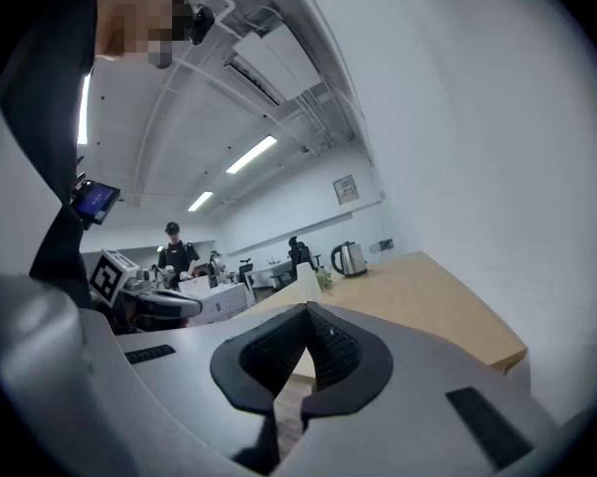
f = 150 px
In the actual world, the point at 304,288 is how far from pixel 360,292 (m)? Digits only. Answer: 0.3
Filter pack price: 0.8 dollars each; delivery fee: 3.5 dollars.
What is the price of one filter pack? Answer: One filter pack costs 0.8 dollars.
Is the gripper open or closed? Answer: Partly open
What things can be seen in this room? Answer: There is a kettle on a wooden table, a person in dark clothes, a dark office chair, a screen, ceiling lights and a picture on the wall.
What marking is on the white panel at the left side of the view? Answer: It has a black and white square pattern, like a printed marker code.
